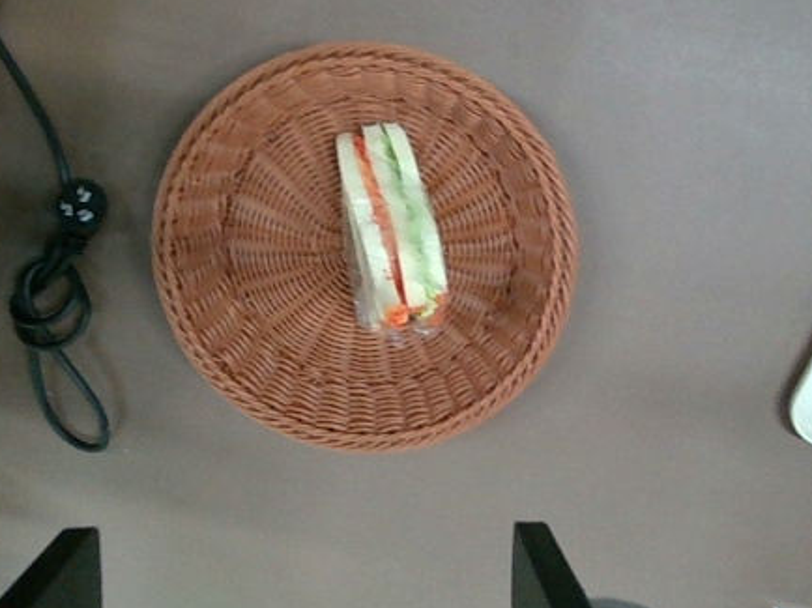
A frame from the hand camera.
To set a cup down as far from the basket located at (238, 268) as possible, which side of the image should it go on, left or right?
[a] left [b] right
[b] right
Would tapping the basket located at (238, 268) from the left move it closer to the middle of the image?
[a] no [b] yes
[b] yes
